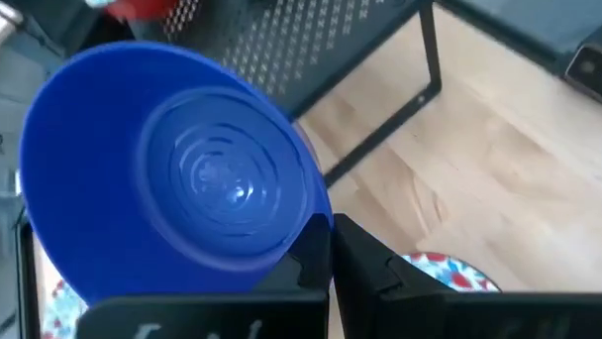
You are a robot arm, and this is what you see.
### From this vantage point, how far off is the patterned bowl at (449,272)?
23.6 cm

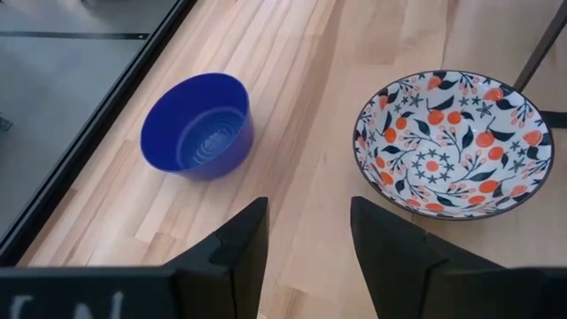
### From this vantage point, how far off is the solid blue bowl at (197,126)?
33.8 cm

